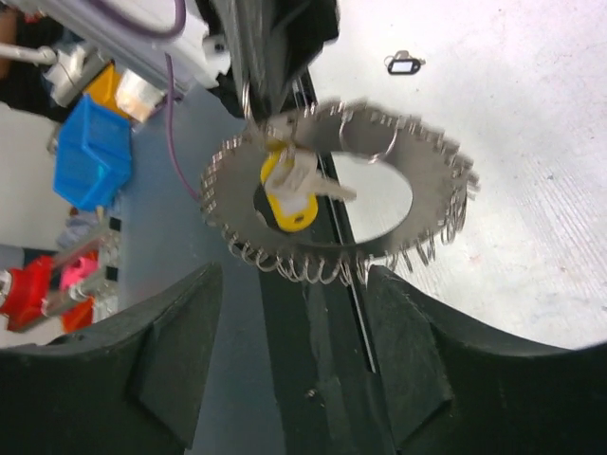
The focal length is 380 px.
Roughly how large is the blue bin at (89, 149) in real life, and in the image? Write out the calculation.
Physical size: about 24.3 cm
Opposite edges: (66, 199), (119, 115)
Size in the image = sqrt((119 - 66)^2 + (199 - 115)^2) = 99 px
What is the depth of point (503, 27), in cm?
45.4
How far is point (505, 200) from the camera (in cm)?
39.0
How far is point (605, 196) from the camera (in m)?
0.341
